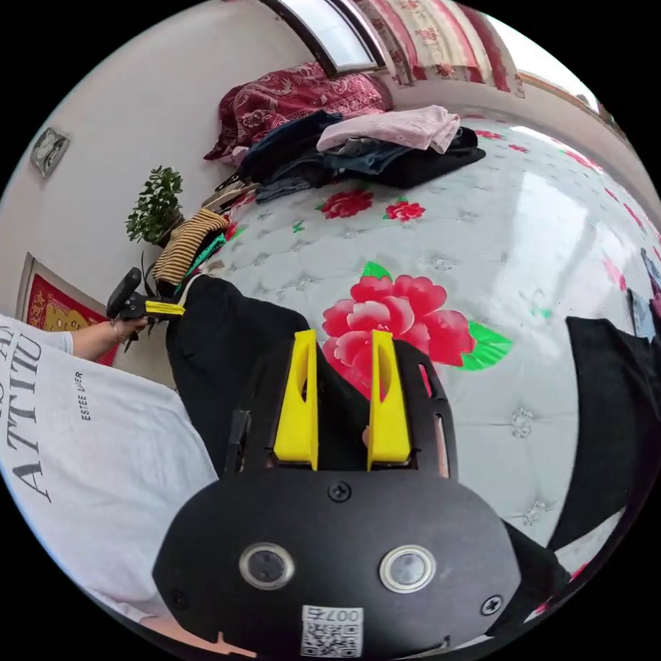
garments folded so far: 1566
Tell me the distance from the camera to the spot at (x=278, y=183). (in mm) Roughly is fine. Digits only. 644
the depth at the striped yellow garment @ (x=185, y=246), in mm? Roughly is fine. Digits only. 610
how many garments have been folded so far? 1566 garments have been folded so far.
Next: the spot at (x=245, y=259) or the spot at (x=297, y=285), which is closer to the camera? spot at (x=297, y=285)
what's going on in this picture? a fisheye view shows a black gripper with yellow jaws over a floral-patterned bed with clothes on it, while a person in a white printed shirt holds a similar gripper on the left.
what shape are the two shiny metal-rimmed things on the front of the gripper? they're round.
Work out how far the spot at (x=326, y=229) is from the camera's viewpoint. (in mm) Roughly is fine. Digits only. 448
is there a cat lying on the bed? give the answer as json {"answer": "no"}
